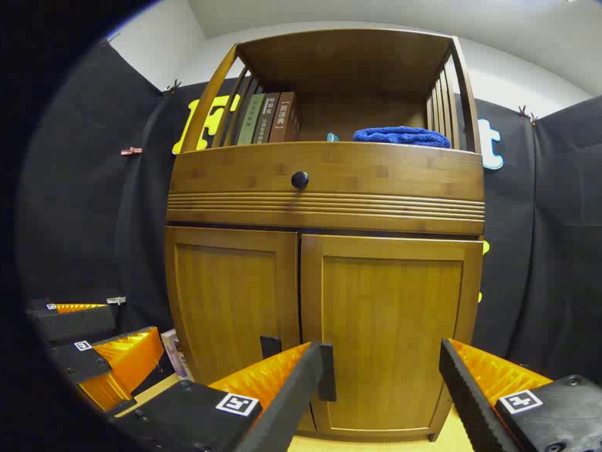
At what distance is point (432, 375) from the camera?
0.315m

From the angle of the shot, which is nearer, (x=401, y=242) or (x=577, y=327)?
(x=401, y=242)

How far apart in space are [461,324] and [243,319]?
378mm

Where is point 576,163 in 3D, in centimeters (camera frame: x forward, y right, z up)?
(53.7, 118.5, 36.1)

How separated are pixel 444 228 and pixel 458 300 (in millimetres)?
138

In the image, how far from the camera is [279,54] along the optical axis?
23.17 inches

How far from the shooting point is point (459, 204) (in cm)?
32.6

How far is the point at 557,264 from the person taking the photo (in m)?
0.614

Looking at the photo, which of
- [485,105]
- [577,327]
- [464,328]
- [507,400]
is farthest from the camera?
[485,105]

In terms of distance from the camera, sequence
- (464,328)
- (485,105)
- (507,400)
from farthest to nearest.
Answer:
(485,105), (464,328), (507,400)

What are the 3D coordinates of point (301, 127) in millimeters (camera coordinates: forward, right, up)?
(773, -18, 369)

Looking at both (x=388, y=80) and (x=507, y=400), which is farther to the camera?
(x=388, y=80)

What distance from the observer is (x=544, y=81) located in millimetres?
830

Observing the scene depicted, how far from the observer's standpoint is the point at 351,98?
758 millimetres

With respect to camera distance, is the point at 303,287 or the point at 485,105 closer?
the point at 303,287

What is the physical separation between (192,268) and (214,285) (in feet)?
0.200

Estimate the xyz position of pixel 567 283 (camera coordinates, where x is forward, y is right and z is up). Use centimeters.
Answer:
(54.3, 108.2, -28.2)

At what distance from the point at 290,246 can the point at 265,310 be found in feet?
0.434

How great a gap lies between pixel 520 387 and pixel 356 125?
83.4 centimetres

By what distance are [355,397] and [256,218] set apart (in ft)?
1.321

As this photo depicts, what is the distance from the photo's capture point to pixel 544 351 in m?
0.548

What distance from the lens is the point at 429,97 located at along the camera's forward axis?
0.646 m

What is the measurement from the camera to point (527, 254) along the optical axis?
0.745 metres
